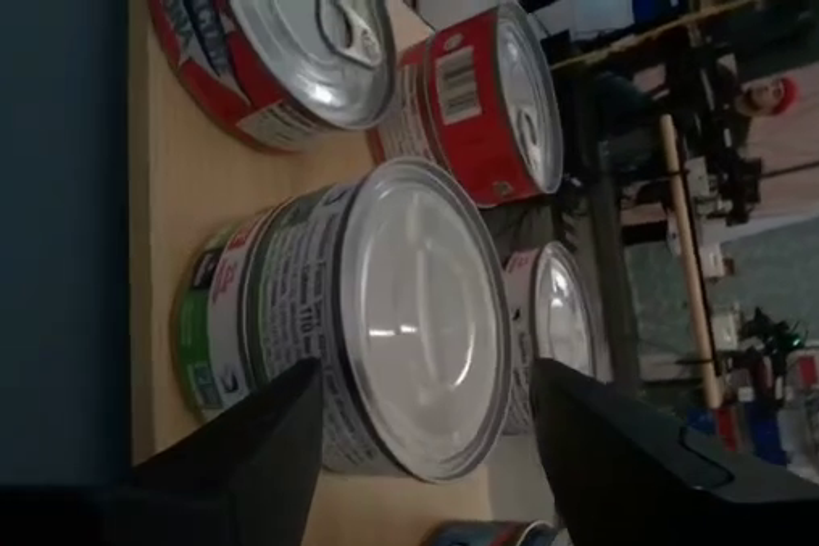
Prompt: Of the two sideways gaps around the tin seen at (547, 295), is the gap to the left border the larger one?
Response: yes

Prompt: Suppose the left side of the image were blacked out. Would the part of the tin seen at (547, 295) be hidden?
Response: no

